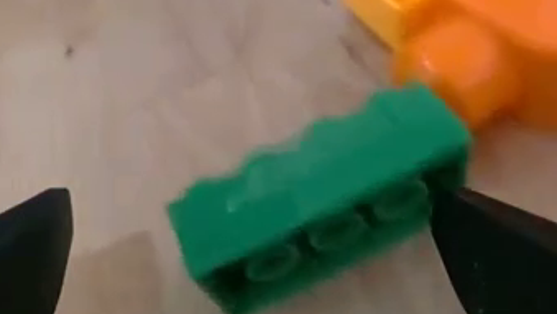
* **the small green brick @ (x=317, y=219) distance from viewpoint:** 4.5 in.
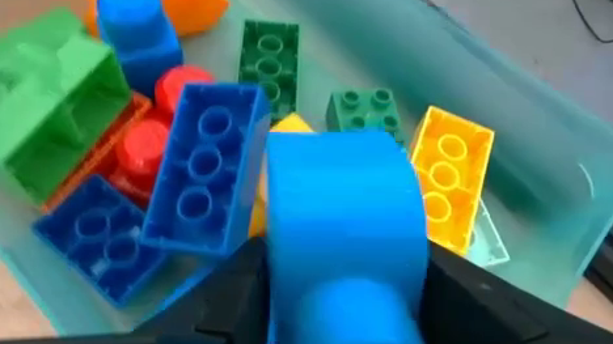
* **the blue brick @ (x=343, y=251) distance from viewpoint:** 3.2 in.
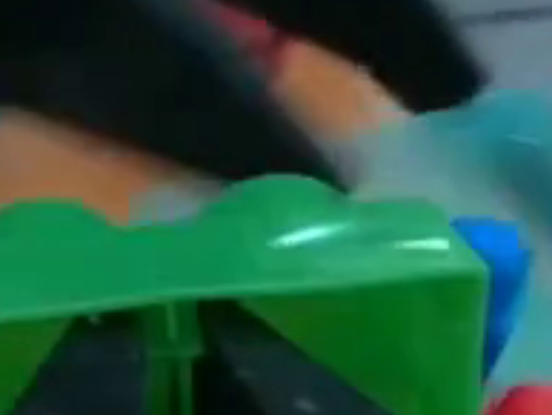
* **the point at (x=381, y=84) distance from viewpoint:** 9.1 in.
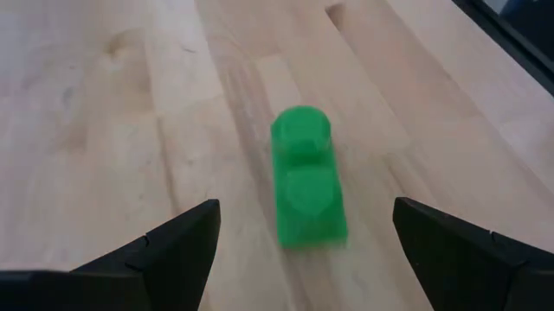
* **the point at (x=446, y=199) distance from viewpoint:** 5.8 in.
